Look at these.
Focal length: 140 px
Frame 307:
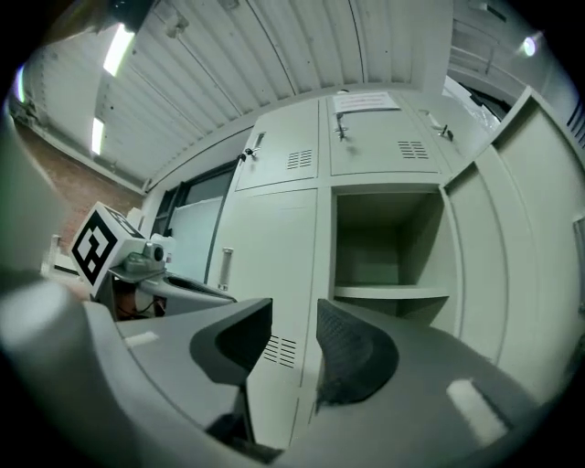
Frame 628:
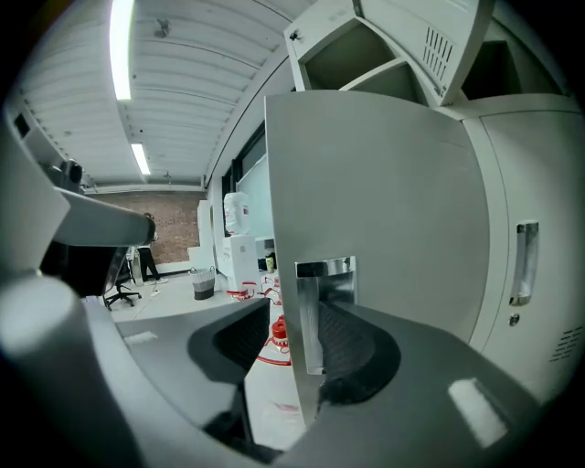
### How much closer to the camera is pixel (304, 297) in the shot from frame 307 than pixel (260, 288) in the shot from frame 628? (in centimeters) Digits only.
54.7

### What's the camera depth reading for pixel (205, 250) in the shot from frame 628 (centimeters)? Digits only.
322.7

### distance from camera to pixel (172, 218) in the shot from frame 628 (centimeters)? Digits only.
336.5

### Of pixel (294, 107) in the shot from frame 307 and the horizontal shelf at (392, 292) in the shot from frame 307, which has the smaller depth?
horizontal shelf at (392, 292) in the shot from frame 307

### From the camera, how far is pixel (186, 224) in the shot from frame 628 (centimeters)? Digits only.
361.1

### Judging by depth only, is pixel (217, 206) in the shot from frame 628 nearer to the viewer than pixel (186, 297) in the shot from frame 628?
No.

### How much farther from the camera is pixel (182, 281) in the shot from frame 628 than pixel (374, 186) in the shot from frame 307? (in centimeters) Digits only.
240.0

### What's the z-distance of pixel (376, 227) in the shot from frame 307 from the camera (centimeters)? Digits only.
56.3

